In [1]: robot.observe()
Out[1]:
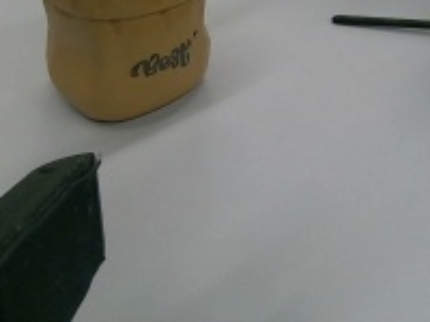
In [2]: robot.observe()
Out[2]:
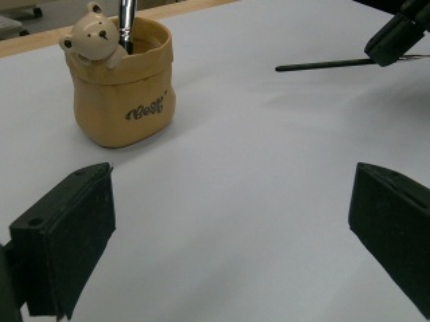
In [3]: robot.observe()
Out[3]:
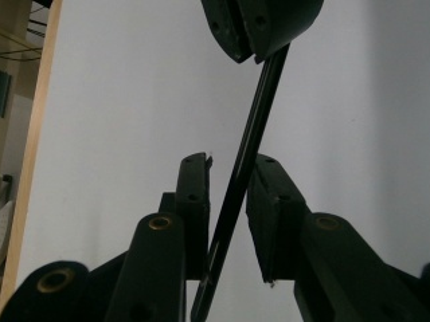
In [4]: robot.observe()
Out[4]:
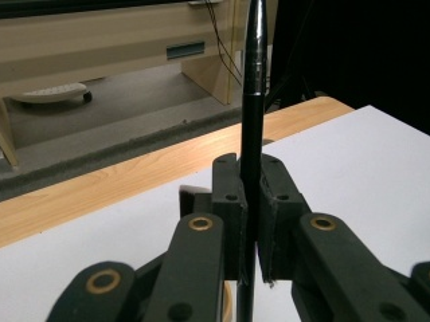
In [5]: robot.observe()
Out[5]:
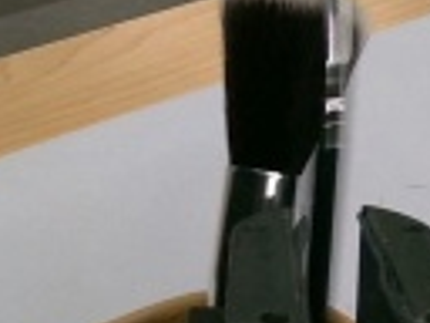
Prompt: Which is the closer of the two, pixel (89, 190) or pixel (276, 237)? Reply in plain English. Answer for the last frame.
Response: Between pixel (89, 190) and pixel (276, 237), the one closer to the camera is pixel (276, 237).

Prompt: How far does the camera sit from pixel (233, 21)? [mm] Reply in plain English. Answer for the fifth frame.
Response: In camera coordinates, pixel (233, 21) has a depth of 103 mm.

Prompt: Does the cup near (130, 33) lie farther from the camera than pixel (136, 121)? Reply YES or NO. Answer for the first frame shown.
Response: NO.

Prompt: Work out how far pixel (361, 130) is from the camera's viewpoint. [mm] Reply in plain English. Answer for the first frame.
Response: The distance from the camera to pixel (361, 130) is 246 mm.

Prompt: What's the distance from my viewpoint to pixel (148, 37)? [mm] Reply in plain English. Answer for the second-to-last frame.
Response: The depth of pixel (148, 37) is 1336 mm.

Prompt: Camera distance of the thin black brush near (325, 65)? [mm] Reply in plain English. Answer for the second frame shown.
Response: The thin black brush near (325, 65) has a depth from the camera of 324 mm.

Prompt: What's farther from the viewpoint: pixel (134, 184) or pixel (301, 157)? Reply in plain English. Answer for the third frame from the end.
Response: From the camera's viewpoint, the farther of pixel (134, 184) and pixel (301, 157) is pixel (134, 184).

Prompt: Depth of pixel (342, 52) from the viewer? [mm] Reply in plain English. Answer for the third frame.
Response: Pixel (342, 52) sits 179 mm from the camera.

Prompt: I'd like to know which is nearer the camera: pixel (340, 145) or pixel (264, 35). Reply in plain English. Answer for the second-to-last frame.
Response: Between pixel (340, 145) and pixel (264, 35), the one closer to the camera is pixel (264, 35).

